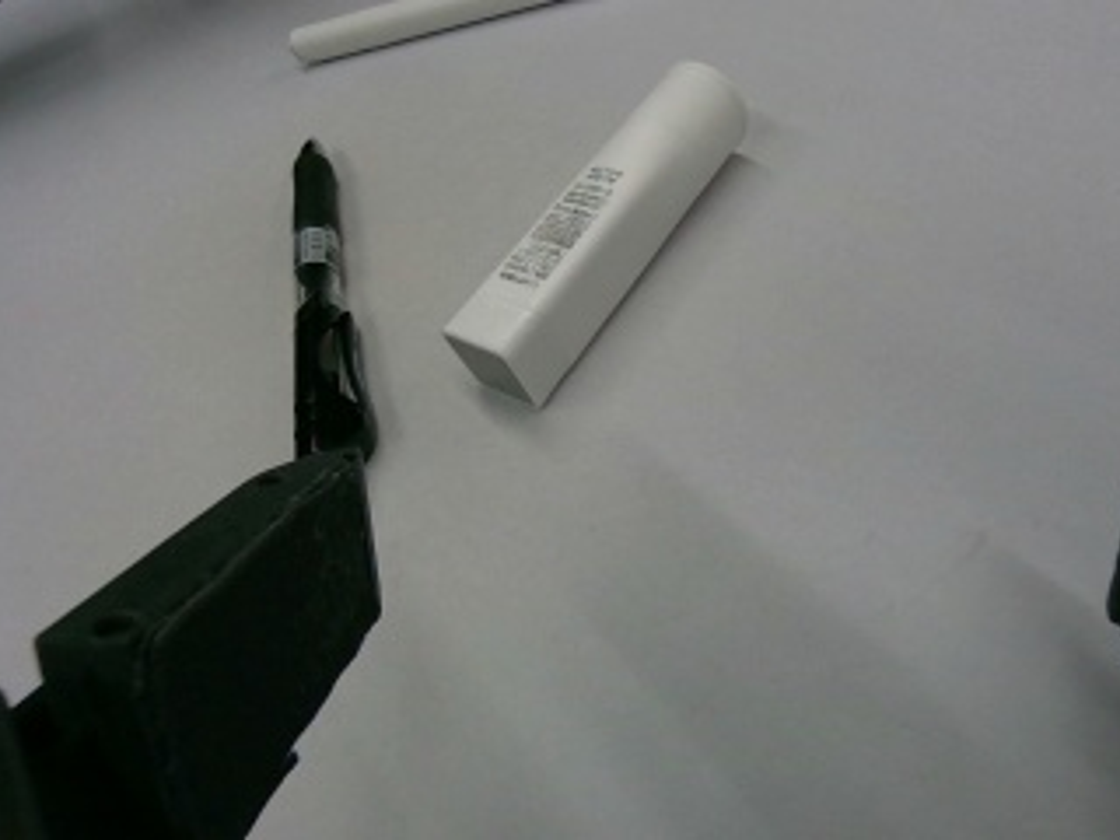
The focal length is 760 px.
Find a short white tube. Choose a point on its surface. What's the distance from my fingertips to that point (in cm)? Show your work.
Where the fingertips would meet: at (730, 463), depth ≈ 11.2 cm
Short white tube: at (526, 323), depth ≈ 14.9 cm
Forward = object depth - fingertip depth = 14.9 - 11.2 = 3.7 cm
Right of the fingertips ≈ -3.7 cm
Down from the fingertips ≈ -2.5 cm
Total distance = √(forward² + right² + down²) = √(3.7² + (-3.7)² + (-2.5)²) = 5.8 cm
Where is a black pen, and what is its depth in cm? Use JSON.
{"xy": [334, 407], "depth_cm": 16.4}
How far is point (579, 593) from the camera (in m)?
0.133
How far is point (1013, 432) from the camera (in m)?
0.130
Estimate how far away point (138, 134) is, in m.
0.297
